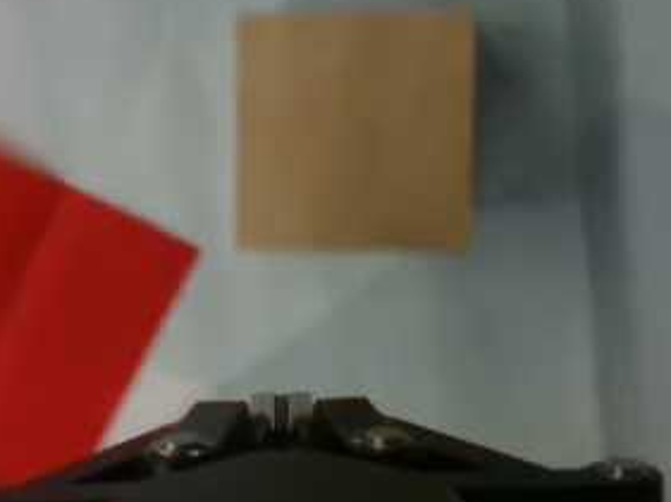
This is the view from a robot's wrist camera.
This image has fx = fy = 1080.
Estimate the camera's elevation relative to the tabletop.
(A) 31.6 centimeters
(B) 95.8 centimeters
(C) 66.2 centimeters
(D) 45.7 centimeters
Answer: (A)
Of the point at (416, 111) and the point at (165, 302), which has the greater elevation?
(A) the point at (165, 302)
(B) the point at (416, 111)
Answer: (B)
